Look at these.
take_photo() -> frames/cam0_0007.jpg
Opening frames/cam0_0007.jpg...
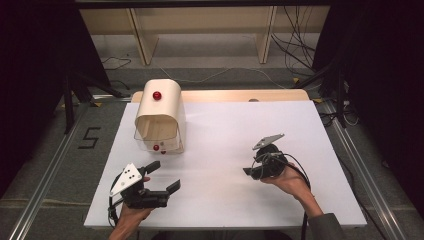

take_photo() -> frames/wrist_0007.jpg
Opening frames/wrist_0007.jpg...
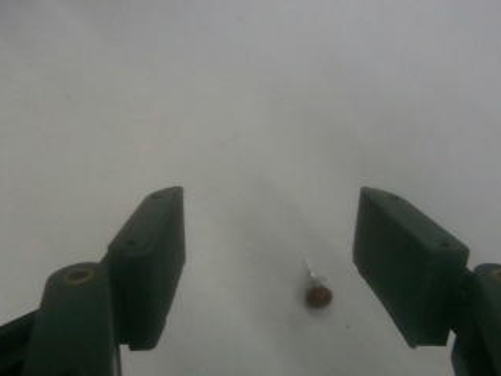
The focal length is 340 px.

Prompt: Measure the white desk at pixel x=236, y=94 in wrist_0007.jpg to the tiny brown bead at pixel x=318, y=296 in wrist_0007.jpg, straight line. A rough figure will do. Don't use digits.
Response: one hundred nine millimetres

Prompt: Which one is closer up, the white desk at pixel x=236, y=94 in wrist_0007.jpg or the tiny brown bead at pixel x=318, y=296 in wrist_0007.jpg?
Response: the tiny brown bead

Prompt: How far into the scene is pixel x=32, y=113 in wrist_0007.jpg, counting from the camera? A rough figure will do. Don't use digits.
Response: one hundred seventy-nine millimetres

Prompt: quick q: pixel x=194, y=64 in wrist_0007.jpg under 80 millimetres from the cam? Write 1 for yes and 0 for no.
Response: 0

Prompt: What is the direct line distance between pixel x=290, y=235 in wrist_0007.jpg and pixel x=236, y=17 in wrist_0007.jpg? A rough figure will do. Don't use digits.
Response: one hundred thirty-two millimetres

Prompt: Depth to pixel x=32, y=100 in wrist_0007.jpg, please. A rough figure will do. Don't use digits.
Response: one hundred eighty-two millimetres

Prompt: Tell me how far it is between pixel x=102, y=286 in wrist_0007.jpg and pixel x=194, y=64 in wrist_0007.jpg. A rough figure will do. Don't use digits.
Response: one hundred fifty-three millimetres

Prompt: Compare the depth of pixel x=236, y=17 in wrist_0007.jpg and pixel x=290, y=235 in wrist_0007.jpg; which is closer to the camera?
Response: pixel x=290, y=235 in wrist_0007.jpg

